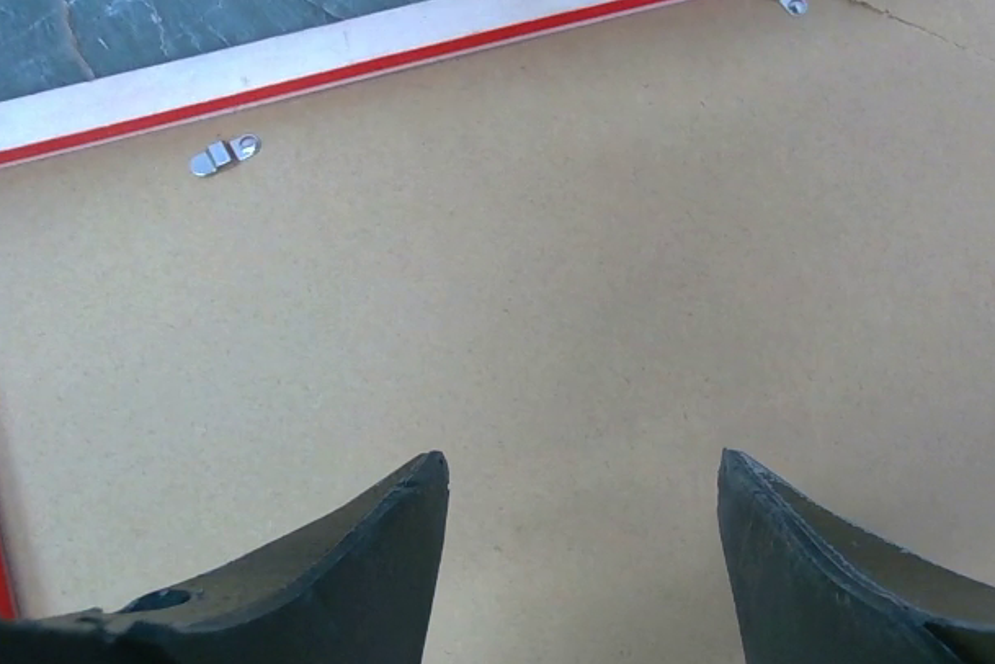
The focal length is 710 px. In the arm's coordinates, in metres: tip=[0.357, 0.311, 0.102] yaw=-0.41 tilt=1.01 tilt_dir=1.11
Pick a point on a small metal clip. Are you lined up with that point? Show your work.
Small metal clip: pixel (231, 152)
Spot straight below the gripper: (562, 469)
Gap right in the picture ~ -0.110 m
Gap up in the picture ~ 0.103 m
Picture right, in the arm's axes = (cos(yaw), sin(yaw)) = (cos(-0.41), sin(-0.41)) = (0.917, -0.399)
Picture up, in the arm's axes = (-sin(yaw), cos(yaw)) = (0.399, 0.917)
Move = gap right * picture right + gap up * picture up = -0.110 * (0.917, -0.399) + 0.103 * (0.399, 0.917) = (-0.060, 0.138) m
New position = tip + move = (0.357, 0.311) + (-0.060, 0.138) = (0.297, 0.449) m
Length of the move = sqrt((-0.060)**2 + 0.138**2) = 0.150 m
Lined up (within 0.02 m)? 0.150 >= 0.02, so no
